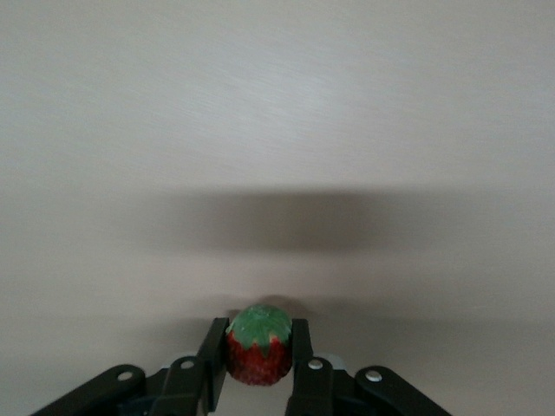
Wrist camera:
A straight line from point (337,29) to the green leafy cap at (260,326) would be 5.1 inches long.
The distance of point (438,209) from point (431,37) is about 3.0 inches.
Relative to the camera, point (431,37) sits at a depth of 5.7 inches.
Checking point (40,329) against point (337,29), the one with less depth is point (337,29).
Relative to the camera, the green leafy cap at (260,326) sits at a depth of 5.3 inches.
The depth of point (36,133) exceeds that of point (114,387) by 2.3 inches.
